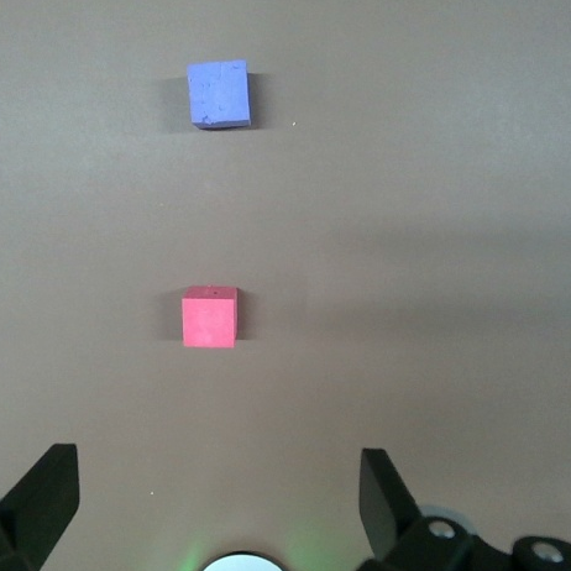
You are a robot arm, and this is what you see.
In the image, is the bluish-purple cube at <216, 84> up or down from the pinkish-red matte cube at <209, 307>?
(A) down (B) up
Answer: B
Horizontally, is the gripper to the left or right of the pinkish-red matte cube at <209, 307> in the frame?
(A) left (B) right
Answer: B
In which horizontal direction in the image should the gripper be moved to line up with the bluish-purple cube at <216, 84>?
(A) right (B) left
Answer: B
